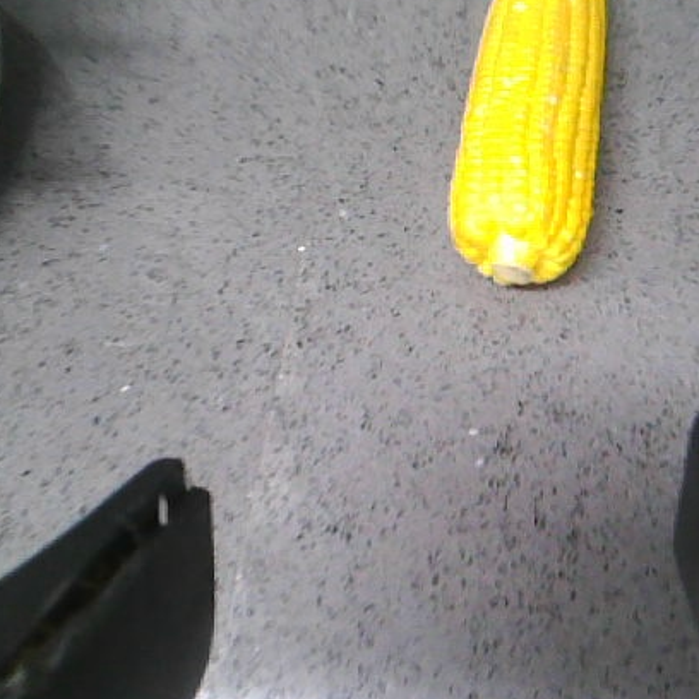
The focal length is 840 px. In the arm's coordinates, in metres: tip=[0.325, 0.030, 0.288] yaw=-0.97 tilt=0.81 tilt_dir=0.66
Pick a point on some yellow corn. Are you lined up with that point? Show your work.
Yellow corn: at (525, 161)
Where the gripper would land if it went straight down: (480, 616)
Offset right in the image ≈ 0.023 m
Offset up in the image ≈ 0.138 m
Image right, in the arm's axes = (cos(yaw), sin(yaw)) = (cos(-0.97), sin(-0.97)) = (0.565, -0.825)
Image up, in the arm's axes = (-sin(yaw), cos(yaw)) = (0.825, 0.565)
Move = offset right × image right + offset up × image up = 0.023 × (0.565, -0.825) + 0.138 × (0.825, 0.565) = (0.127, 0.059) m
New position = tip + move = (0.325, 0.030) + (0.127, 0.059) = (0.452, 0.089) m
Distance to move = √(0.127² + 0.059²) = 0.140 m
Lined up (within 0.02 m)? 0.140 ≥ 0.02, so no
